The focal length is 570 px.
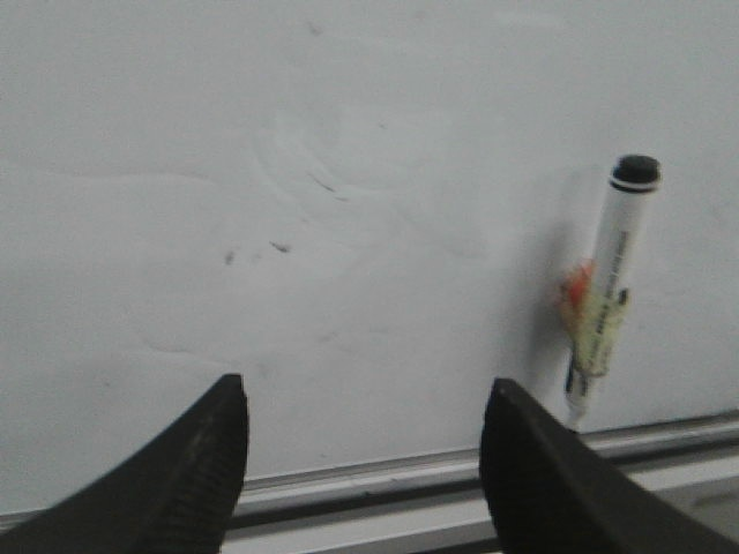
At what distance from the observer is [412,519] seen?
300 mm

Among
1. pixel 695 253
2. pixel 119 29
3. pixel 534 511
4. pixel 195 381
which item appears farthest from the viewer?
pixel 695 253

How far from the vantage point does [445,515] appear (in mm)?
304

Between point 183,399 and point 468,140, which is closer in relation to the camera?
point 468,140

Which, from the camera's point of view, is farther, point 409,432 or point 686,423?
point 686,423

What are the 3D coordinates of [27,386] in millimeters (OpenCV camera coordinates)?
(-121, 46, 202)

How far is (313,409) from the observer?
239 millimetres

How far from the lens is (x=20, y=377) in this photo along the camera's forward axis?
20.0 cm

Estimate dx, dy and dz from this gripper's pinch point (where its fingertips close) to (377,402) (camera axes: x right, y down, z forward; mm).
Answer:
(3, 31, 129)

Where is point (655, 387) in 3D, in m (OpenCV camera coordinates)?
(0.140, 0.066, 0.283)

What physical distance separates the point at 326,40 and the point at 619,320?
0.487 ft

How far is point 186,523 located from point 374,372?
16.3cm

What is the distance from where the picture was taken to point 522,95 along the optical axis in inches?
7.38

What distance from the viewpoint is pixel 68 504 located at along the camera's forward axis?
0.226ft

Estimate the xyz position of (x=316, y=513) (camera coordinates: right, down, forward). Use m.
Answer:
(-0.026, 0.125, 0.277)

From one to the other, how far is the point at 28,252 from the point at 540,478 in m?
0.165

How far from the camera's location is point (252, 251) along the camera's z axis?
19.4 centimetres

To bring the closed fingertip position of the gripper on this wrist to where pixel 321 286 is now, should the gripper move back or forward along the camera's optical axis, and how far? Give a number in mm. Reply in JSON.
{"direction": "forward", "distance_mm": 92}

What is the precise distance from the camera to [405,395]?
0.247m

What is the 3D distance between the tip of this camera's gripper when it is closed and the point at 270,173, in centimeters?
9.4

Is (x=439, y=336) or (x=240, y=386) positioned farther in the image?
(x=439, y=336)

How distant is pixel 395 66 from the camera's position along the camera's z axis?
17.4 cm

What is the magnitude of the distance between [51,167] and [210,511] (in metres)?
0.124

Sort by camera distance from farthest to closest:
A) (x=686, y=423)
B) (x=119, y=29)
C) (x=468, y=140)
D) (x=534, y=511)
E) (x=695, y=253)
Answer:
(x=686, y=423)
(x=695, y=253)
(x=468, y=140)
(x=119, y=29)
(x=534, y=511)

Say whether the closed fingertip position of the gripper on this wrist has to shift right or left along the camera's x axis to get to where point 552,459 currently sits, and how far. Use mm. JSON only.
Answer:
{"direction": "right", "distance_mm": 27}

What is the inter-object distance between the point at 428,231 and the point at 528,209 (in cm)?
3.8
